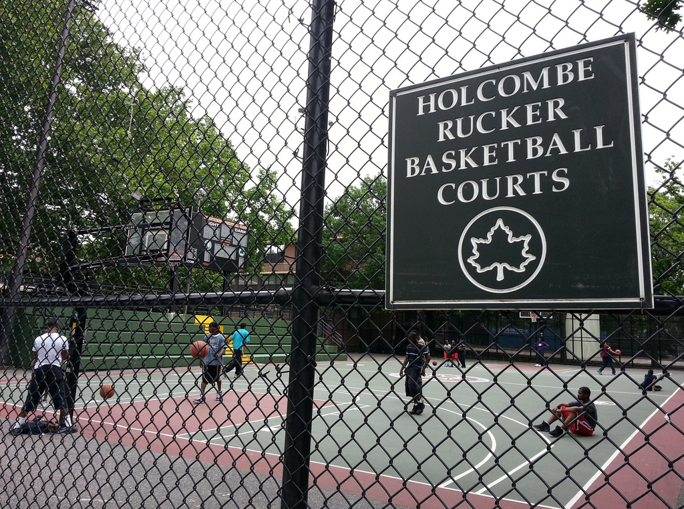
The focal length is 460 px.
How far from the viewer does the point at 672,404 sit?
48.5 feet

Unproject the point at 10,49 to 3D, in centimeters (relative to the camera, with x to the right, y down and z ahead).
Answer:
(-276, -170, 385)

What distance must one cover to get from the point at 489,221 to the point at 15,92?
3.93 metres

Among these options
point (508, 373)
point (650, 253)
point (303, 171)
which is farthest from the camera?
point (508, 373)

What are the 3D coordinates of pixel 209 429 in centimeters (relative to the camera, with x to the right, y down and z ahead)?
(-217, 285, 757)

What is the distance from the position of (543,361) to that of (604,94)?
0.78m

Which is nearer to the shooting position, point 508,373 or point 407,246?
point 407,246

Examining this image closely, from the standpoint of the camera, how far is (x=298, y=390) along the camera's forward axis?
1709 mm

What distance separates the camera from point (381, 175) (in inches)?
67.3

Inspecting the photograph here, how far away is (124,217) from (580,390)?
7108mm

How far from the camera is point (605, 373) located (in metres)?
24.4

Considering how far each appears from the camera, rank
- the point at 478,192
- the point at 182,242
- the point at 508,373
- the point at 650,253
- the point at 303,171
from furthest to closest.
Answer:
1. the point at 508,373
2. the point at 182,242
3. the point at 303,171
4. the point at 478,192
5. the point at 650,253

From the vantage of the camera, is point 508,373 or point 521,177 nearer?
point 521,177

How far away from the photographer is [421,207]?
1.53 metres

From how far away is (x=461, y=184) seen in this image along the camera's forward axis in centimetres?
147

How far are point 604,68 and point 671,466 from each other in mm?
1121

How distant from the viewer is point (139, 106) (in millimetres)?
2576

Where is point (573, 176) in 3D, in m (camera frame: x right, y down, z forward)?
(0.65, -0.22, 1.31)

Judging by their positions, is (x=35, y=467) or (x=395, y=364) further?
(x=395, y=364)

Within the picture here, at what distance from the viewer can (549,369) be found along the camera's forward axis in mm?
1384

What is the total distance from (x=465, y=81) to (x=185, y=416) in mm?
9220

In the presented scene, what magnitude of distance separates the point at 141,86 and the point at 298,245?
146 cm

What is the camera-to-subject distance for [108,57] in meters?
2.94
